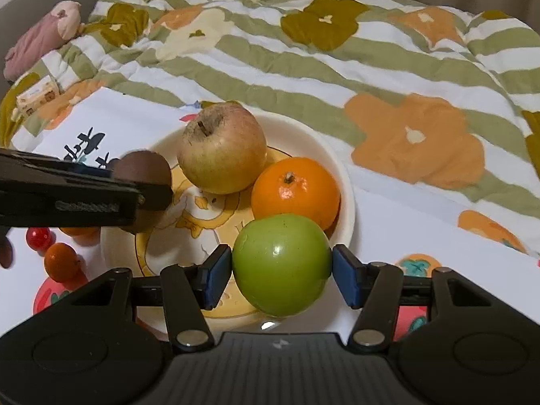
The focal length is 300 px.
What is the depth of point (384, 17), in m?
0.663
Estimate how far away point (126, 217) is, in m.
0.135
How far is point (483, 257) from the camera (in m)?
0.196
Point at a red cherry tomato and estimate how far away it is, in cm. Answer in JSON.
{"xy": [40, 238], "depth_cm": 23.3}
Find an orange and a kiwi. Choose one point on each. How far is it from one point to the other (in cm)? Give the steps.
Orange: at (295, 192), depth ~ 19.3 cm
Kiwi: at (142, 170), depth ~ 20.2 cm
Gap in the image plane ~ 11.0 cm
Depth gap = 20.2 - 19.3 = 0.9 cm
Straight-line distance = sqrt(gap in the image plane**2 + depth gap**2) = sqrt(11.0**2 + 0.9**2) = 11.0 cm
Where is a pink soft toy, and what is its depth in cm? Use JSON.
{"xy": [42, 37], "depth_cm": 76.9}
